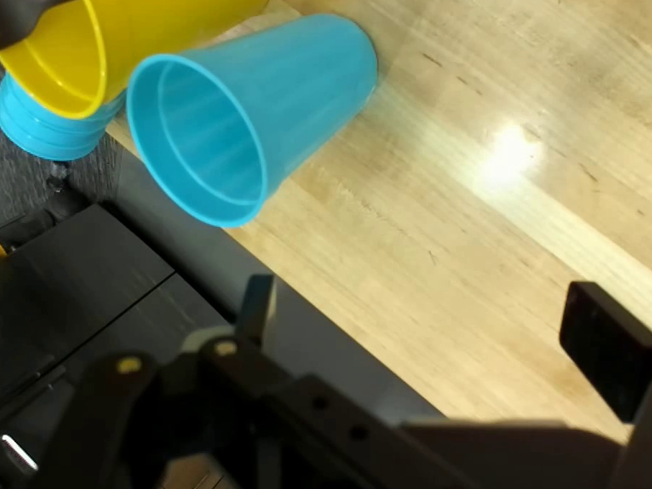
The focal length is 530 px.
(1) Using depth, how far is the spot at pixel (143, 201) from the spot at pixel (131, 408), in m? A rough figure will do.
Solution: 2.43m
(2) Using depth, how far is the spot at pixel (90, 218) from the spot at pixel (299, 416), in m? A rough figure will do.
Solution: 2.49m
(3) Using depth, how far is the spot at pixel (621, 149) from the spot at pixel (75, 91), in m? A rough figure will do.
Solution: 0.25m
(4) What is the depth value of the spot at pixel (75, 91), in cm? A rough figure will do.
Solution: 25cm
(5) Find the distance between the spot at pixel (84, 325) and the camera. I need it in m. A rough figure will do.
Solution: 2.03m
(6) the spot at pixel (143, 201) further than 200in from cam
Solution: No
